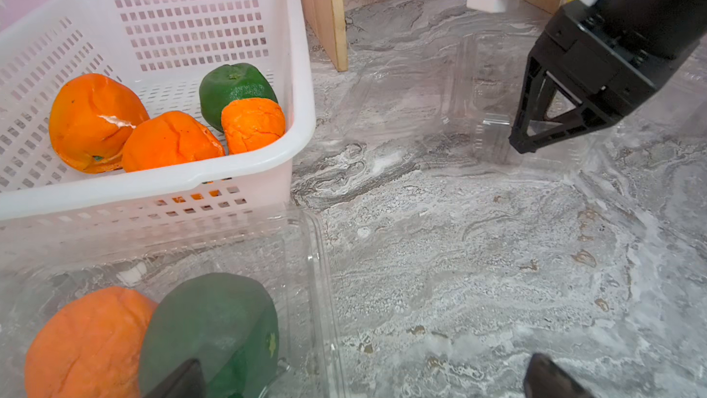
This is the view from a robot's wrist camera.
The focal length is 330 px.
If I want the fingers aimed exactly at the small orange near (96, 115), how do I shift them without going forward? You'd go 22.6 centimeters left and 1.4 centimeters up.
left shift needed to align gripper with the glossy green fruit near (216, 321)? yes
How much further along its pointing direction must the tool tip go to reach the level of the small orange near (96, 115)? Close to 20.6 centimeters.
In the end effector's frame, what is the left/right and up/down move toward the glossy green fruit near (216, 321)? Move the gripper 7.2 centimeters left and 3.7 centimeters down.
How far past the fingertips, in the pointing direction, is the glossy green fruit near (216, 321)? I'd say 5.0 centimeters.
